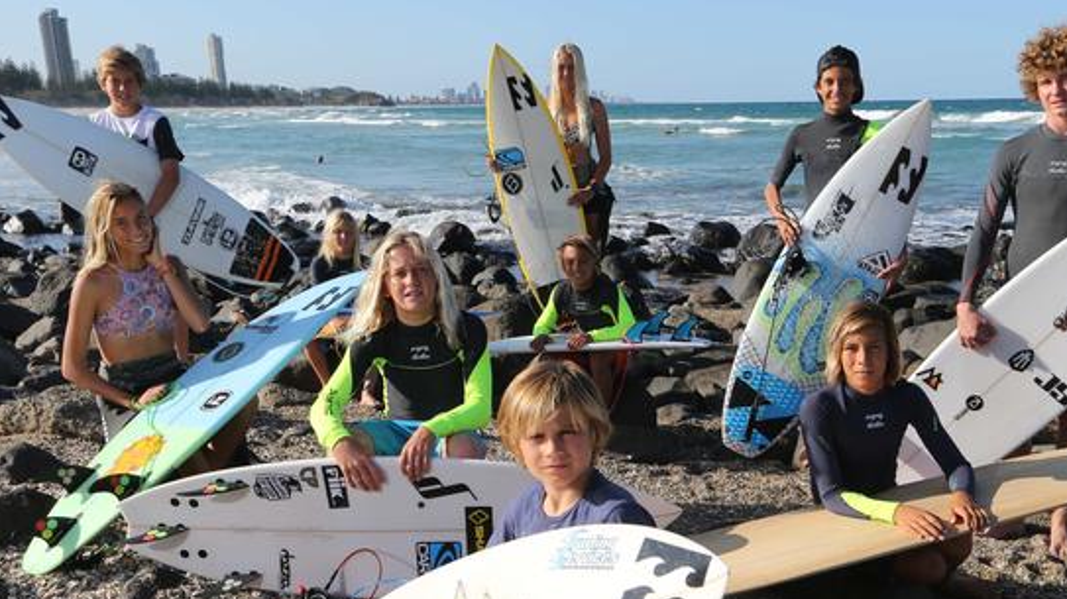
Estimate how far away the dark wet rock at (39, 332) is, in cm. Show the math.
Edges: (14, 345), (62, 321)
Real size ~ 39.6 cm
Size in pixels = sqrt((62 - 14)**2 + (345 - 321)**2) = 54 px
Focal length ~ 1060 px
Depth = focal length * real size / size in pixels = 1060 * 39.6 / 54 = 777.3 cm
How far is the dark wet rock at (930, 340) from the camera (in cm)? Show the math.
Edges: (900, 343), (955, 328)
Real size ~ 37.3 cm
Size in pixels = sqrt((955 - 900)**2 + (343 - 328)**2) = 57 px
Depth = focal length * real size / size in pixels = 1060 * 37.3 / 57 = 693.6 cm
